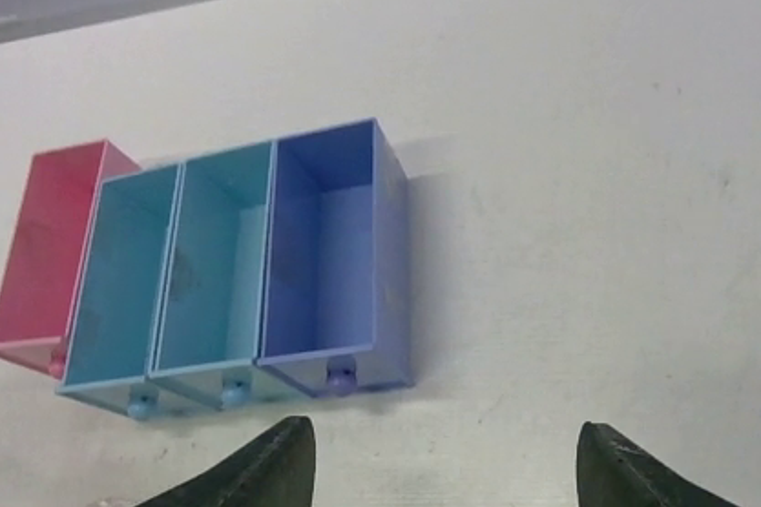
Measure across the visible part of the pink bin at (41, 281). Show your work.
True size ≈ 17.5 cm
Edge pixels: (11, 362), (93, 143)
Apparent size = √((93 - 11)² + (362 - 143)²) = 234 px
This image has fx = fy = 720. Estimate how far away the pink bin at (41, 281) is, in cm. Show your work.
Depth = focal length · true size / apparent size = 720 · 17.5 / 234 = 53.8 cm
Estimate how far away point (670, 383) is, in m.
0.428
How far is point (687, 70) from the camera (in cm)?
49.7
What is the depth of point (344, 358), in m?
0.422
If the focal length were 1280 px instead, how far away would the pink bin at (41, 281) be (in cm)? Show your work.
Depth = focal length · true size / apparent size = 1280 · 17.5 / 234 = 95.7 cm
